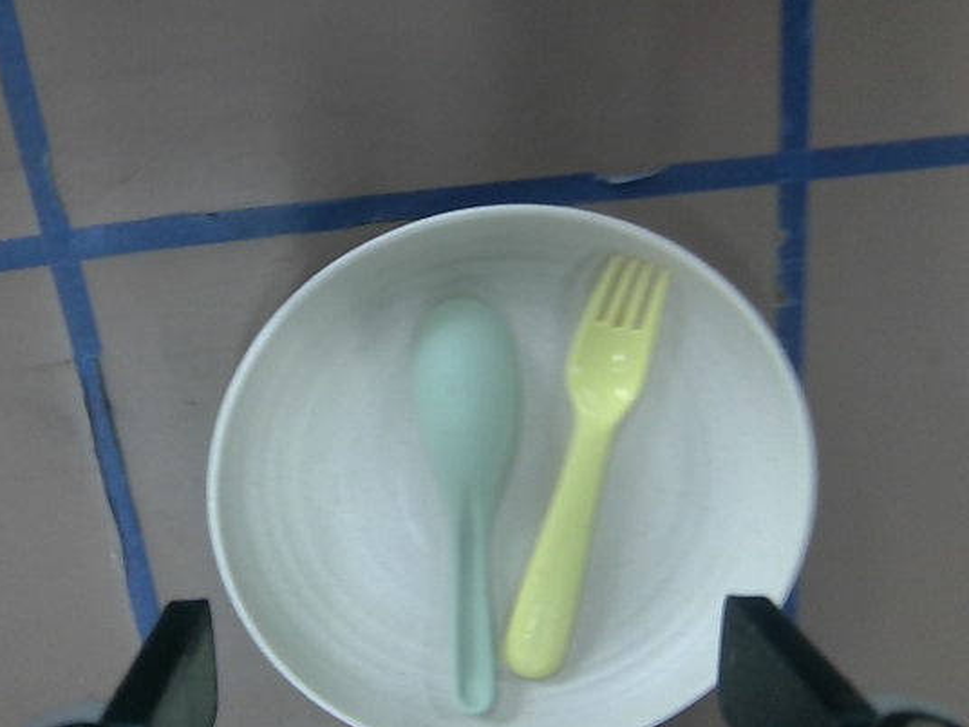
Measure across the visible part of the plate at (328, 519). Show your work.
Real size ≈ 19.7 cm
Edge pixels: (208, 483), (814, 483)
Apparent size = 814 − 208 = 606 px
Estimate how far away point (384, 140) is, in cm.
26.8
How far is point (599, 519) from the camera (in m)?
0.315
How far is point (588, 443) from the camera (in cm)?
28.9
